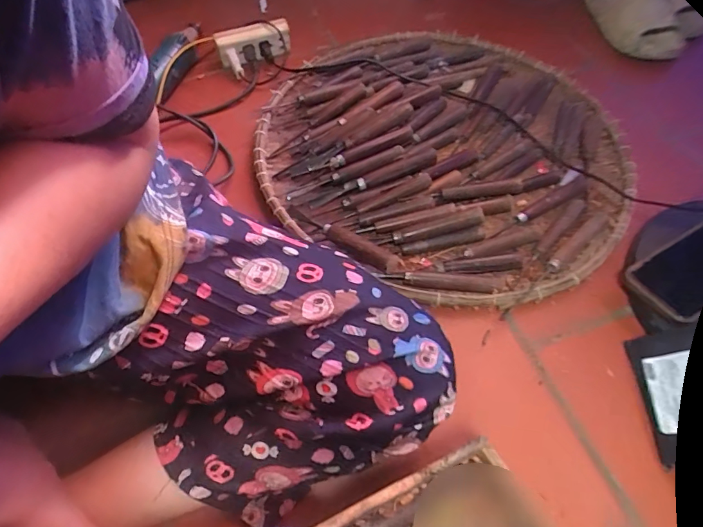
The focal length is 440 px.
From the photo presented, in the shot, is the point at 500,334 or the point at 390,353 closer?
the point at 390,353

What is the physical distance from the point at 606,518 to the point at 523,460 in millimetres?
81

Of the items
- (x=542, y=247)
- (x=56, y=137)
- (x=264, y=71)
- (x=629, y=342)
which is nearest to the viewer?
(x=56, y=137)

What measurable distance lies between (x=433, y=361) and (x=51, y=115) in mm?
296

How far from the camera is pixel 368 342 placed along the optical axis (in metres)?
0.34

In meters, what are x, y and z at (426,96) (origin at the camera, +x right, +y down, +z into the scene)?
(0.113, -0.253, 0.660)

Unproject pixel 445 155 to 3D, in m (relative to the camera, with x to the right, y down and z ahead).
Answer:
(0.135, -0.155, 0.627)

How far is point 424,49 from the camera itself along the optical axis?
0.76 metres

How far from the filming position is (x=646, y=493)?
1.328 ft

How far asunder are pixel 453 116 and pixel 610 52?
314 millimetres

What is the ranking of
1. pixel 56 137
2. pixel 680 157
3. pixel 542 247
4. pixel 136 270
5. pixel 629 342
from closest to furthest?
pixel 56 137
pixel 136 270
pixel 629 342
pixel 542 247
pixel 680 157

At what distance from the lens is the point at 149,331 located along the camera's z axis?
0.34m

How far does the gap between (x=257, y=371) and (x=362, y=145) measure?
0.36 meters

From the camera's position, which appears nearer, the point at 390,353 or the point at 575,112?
the point at 390,353

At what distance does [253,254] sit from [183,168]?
124 millimetres

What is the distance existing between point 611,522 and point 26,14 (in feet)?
1.76

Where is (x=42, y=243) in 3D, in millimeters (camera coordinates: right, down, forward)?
(-141, -9, 199)

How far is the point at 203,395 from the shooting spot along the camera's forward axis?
1.163 feet

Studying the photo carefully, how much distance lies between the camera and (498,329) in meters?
0.49

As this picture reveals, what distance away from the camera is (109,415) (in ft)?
1.25

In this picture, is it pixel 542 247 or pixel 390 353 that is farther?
pixel 542 247

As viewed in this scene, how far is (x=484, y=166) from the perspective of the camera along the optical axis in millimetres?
611

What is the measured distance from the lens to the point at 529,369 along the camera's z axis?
1.557ft
